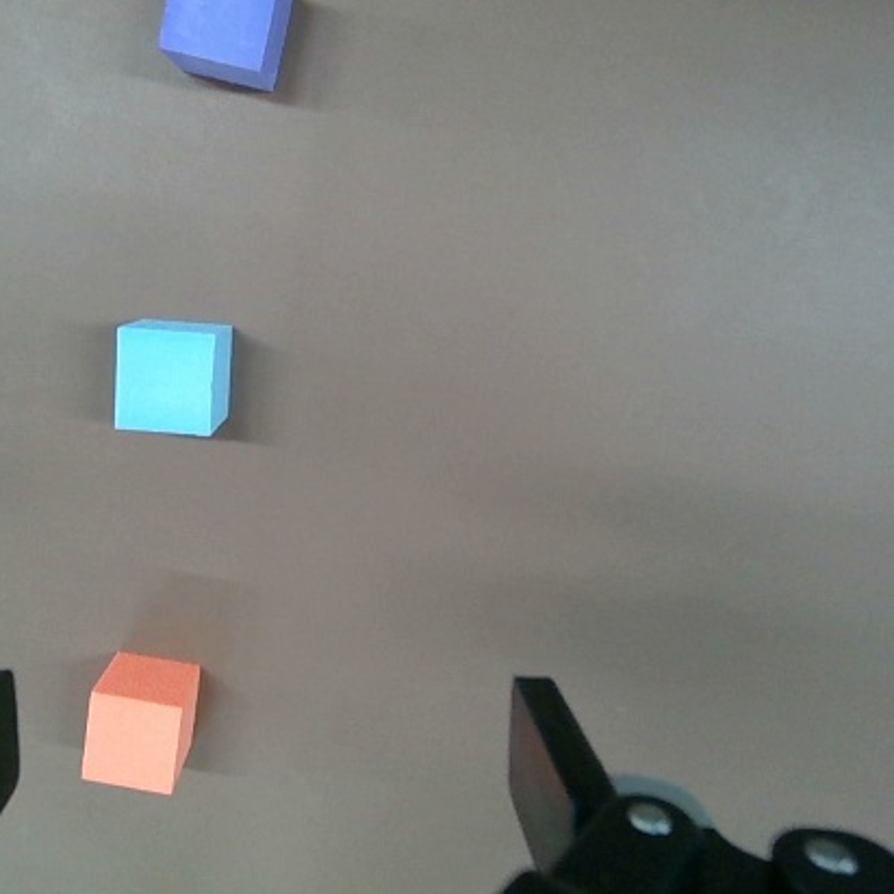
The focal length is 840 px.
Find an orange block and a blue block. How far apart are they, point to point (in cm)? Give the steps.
Orange block: at (139, 728), depth: about 53.6 cm
Blue block: at (226, 11), depth: about 45.8 cm
Gap across the image: about 42.9 cm
Depth gap = 53.6 - 45.8 = 7.8 cm
Straight-line distance = sqrt(gap across the image^2 + depth gap^2) = sqrt(42.9^2 + 7.8^2) = 43.6 cm
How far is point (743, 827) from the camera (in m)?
0.58
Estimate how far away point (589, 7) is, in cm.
50.2
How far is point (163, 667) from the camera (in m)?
0.58
